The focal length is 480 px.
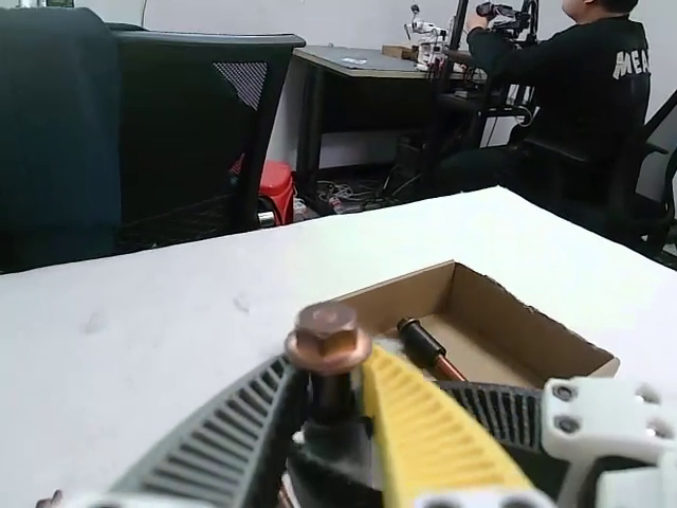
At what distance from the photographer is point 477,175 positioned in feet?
6.187

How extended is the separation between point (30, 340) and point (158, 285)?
10.4 cm

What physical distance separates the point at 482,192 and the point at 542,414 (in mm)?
638

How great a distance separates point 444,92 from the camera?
2.341 metres

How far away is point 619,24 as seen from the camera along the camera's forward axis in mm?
1424

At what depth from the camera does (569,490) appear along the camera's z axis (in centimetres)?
10.6

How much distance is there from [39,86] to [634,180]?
69.04 inches

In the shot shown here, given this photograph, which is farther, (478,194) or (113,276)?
(478,194)

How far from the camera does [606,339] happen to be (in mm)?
435

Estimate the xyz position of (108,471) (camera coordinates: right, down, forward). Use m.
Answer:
(-0.128, 0.120, 0.264)

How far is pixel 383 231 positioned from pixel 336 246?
0.074 m

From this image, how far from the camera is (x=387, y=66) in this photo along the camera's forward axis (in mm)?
2326

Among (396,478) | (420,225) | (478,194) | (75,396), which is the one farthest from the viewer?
(478,194)

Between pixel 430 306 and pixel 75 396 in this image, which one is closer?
pixel 75 396

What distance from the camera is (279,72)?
2.125 feet

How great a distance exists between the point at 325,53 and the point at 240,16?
0.439 m

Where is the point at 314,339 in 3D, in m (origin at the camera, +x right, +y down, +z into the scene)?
(-0.006, 0.019, 0.107)

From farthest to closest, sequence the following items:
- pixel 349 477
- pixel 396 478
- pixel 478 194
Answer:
pixel 478 194 → pixel 349 477 → pixel 396 478

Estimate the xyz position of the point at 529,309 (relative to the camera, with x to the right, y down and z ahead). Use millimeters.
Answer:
(147, 43, 370)

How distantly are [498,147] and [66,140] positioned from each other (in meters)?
1.790

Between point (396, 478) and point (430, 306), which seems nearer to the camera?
point (396, 478)

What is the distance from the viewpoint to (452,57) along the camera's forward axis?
87.57 inches

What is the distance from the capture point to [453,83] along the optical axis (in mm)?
2390
